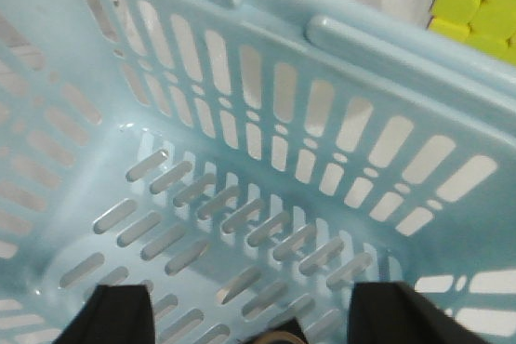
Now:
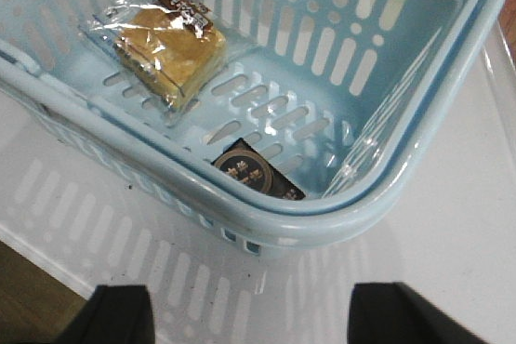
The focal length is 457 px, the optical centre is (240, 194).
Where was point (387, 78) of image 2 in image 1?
[448, 244]
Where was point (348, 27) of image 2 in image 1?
[390, 184]
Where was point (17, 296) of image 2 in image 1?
hidden
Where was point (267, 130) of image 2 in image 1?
[293, 278]
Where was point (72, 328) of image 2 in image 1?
on the gripper
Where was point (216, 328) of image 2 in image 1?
out of view
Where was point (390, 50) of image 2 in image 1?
[452, 220]
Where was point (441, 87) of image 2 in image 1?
out of view
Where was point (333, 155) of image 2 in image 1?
hidden
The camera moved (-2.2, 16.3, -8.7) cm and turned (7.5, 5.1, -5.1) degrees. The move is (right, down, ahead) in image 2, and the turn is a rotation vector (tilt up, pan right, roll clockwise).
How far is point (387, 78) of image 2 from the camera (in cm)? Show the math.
Match in image 1: (448, 244)
Lens distortion: small
With the camera's turn undone = (448, 244) rotated by (-7.5, -5.1, 5.1) degrees = (397, 319)
Shift in y = 319 − 78 = 241 px
Pixels from centre = 319 − 194 = 125 px
Depth = (focal length × move down − pixels from centre × move ahead) ÷ shift = (457 × 16.3 − 125 × (-8.7)) ÷ 241 = (7449.1 − (-1087.5)) ÷ 241 = 8536.6 ÷ 241 = 35.4 cm
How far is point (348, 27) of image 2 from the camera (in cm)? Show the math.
Match in image 1: (390, 184)
Lens distortion: small
With the camera's turn undone = (390, 184) rotated by (-7.5, -5.1, 5.1) degrees = (345, 255)
Shift in y = 255 − 27 = 228 px
Pixels from centre = 255 − 194 = 61 px
Depth = (focal length × move down − pixels from centre × move ahead) ÷ shift = (457 × 16.3 − 61 × (-8.7)) ÷ 228 = (7449.1 − (-530.7)) ÷ 228 = 7979.8 ÷ 228 = 35.0 cm
